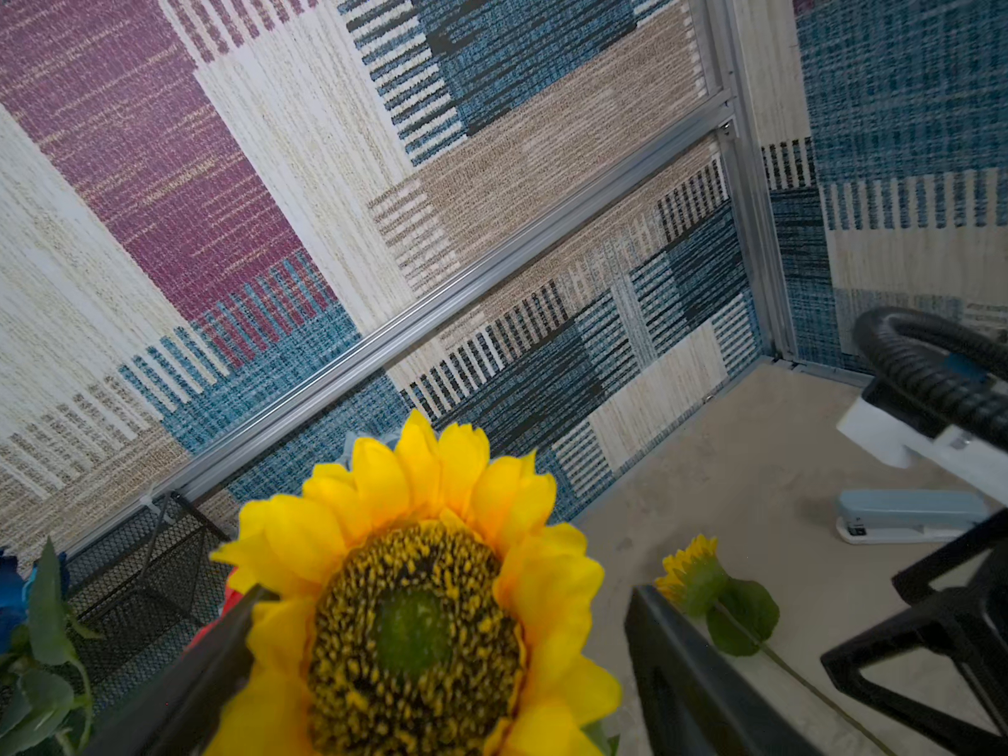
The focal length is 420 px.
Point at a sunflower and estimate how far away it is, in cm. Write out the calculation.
Pixel: (420, 636)
Endpoints: (229, 583), (600, 583)
Span in pixels = 600 - 229 = 371 px
Real span ≈ 7.6 cm
Depth = focal length * real span / span in pixels = 420 * 7.6 / 371 = 8.6 cm
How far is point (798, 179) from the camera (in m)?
0.570
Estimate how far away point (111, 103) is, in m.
0.351
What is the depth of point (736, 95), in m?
0.565
